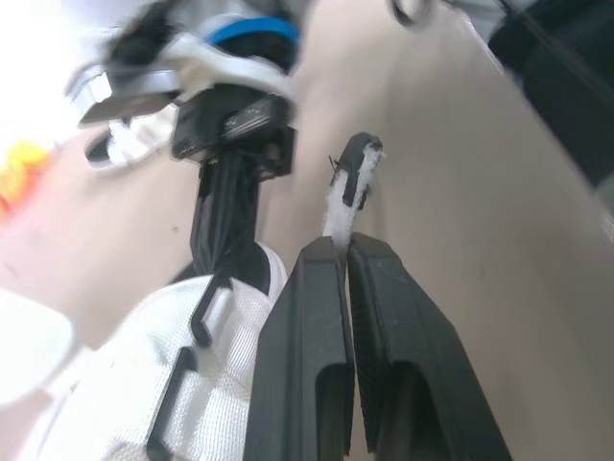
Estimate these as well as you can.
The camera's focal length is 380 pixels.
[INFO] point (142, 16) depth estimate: 0.142 metres
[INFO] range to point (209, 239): 0.181 metres
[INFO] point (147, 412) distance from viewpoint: 0.098 metres
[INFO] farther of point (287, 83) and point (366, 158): Point (287, 83)
